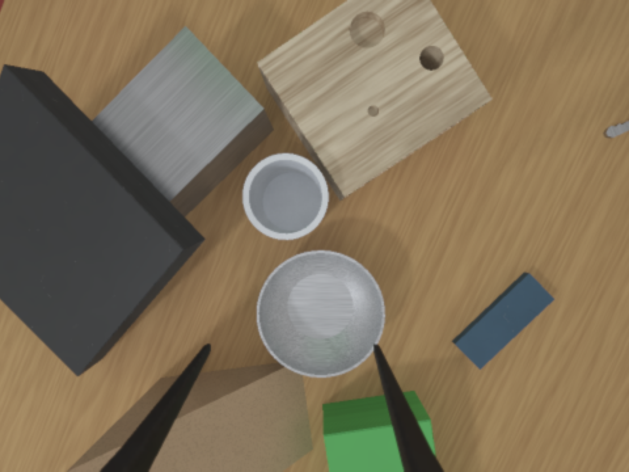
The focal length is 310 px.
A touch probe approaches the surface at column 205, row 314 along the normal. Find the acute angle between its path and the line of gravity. 0°
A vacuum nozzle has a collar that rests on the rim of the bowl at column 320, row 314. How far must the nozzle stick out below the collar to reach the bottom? 0.019 m
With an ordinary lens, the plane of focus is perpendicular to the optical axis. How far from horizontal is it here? 3°
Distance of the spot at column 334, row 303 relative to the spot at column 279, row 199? 0.082 m
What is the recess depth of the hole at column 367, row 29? 0.006 m
